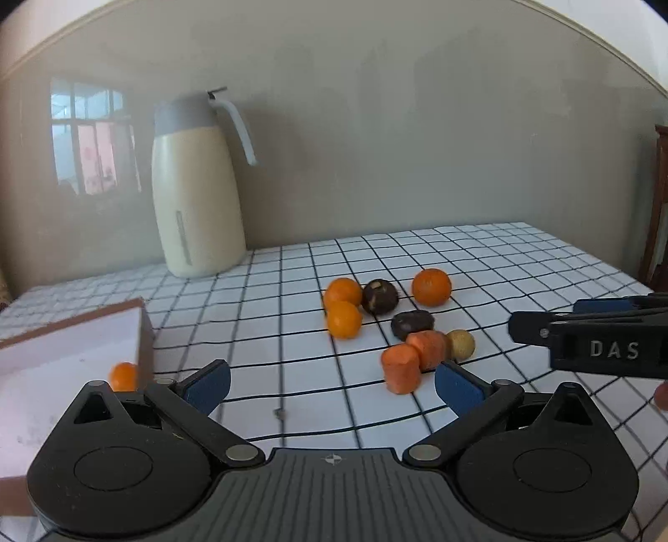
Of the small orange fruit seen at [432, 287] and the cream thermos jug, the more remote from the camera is the cream thermos jug.
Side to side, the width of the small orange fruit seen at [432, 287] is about 4.2 cm.
